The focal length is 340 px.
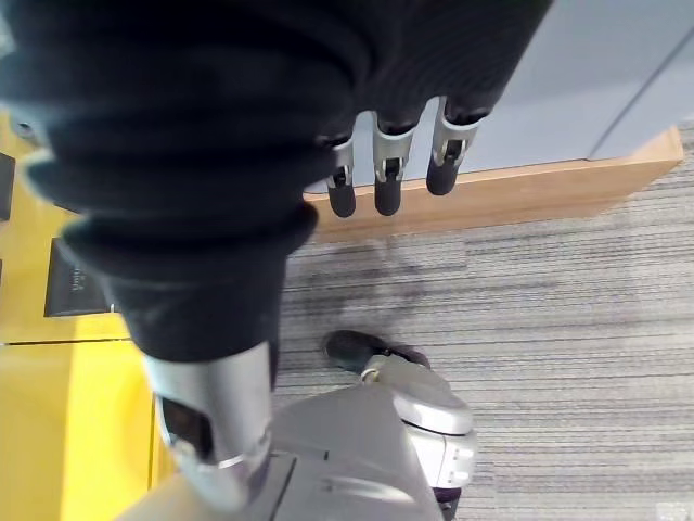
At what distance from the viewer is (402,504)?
0.129 metres

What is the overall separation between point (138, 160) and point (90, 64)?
0.039 ft

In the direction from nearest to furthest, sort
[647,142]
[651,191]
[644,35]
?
[644,35]
[647,142]
[651,191]

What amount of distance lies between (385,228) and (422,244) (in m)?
0.096

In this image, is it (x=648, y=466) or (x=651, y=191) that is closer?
(x=648, y=466)

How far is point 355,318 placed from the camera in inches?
25.90

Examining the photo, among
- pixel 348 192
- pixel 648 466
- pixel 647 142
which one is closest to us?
pixel 348 192

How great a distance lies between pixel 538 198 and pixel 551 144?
14.6 centimetres

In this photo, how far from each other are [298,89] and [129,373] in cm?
48.1

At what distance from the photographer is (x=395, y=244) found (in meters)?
0.665

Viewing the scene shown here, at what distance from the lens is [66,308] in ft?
1.308

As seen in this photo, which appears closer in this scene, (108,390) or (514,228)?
(108,390)

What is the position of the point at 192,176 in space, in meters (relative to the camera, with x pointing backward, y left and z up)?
(-0.048, 0.019, 0.014)

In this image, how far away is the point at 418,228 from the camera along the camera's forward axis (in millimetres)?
622

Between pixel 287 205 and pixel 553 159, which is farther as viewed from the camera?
pixel 553 159

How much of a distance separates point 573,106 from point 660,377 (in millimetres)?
527

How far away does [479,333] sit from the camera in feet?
2.043

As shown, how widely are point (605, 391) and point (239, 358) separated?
2.404ft

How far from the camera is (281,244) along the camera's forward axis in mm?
59

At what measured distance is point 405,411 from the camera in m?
0.286

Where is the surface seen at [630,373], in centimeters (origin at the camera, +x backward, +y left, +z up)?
(-58.0, -50.9, -16.4)

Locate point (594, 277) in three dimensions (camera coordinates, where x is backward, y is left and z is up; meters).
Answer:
(-0.609, -0.469, 0.000)

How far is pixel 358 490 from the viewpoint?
0.420 feet
